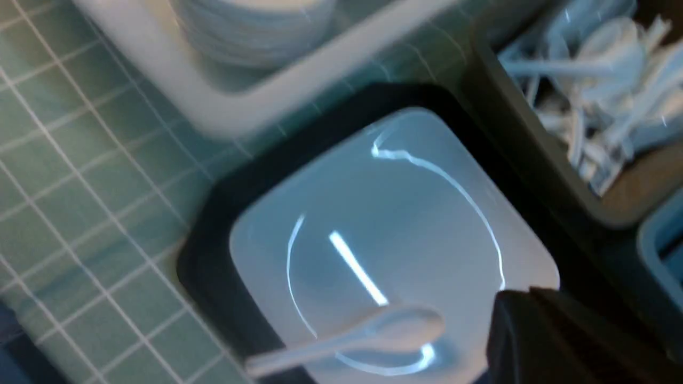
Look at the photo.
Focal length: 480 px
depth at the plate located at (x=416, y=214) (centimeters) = 44
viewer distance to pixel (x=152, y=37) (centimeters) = 29
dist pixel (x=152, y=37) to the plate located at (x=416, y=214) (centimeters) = 26
